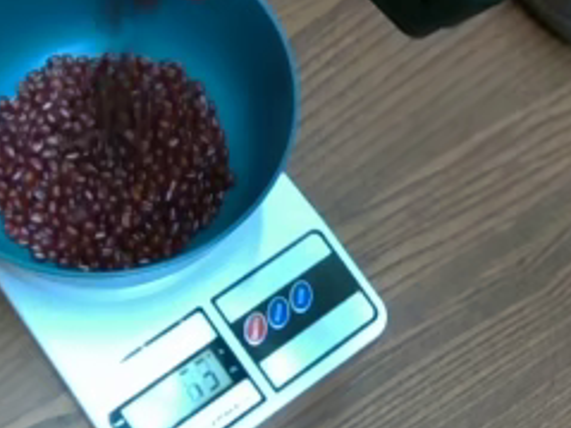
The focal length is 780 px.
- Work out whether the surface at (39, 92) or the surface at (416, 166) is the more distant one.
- the surface at (416, 166)
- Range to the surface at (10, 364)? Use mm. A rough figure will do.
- 370 millimeters
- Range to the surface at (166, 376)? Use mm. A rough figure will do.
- 362 millimeters
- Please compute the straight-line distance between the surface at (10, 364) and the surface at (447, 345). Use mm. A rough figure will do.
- 224 millimeters
